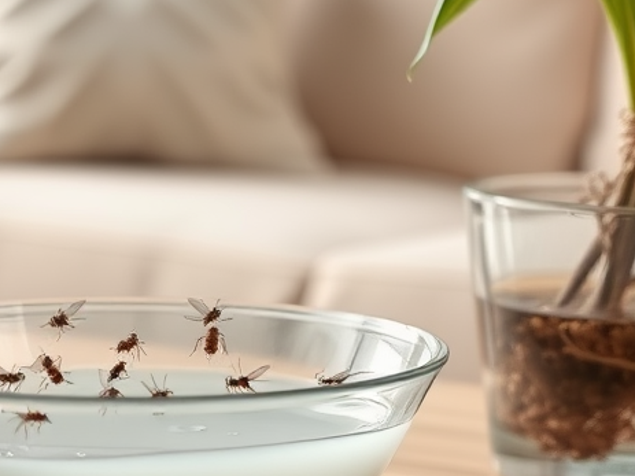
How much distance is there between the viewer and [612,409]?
84 cm

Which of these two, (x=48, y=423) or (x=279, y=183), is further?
(x=279, y=183)

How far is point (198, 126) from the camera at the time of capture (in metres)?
2.11

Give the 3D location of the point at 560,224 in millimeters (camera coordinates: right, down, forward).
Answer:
(116, -7, 850)

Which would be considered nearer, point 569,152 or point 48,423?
point 48,423

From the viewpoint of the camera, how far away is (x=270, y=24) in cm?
216

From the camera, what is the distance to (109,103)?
210cm

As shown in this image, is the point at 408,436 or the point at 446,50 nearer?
the point at 408,436

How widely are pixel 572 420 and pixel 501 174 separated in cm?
133

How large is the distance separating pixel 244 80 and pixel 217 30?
0.07 m

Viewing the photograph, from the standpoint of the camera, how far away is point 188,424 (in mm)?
654

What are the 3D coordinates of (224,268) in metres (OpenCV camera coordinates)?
(-0.09, 0.03, 1.68)

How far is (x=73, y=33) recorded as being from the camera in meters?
2.10

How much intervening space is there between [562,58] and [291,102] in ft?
1.12

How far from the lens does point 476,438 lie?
0.98 m

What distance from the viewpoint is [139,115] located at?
2.10m

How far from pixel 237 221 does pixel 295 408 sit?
108 cm

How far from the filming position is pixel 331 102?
221 cm

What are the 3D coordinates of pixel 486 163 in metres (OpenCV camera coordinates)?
(0.20, -0.09, 2.13)

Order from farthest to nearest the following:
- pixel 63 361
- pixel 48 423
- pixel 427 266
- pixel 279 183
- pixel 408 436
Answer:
1. pixel 279 183
2. pixel 427 266
3. pixel 408 436
4. pixel 63 361
5. pixel 48 423

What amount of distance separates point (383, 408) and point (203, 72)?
144 centimetres

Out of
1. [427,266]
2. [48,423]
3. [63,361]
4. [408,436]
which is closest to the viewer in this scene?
[48,423]

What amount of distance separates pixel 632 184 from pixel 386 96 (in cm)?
132
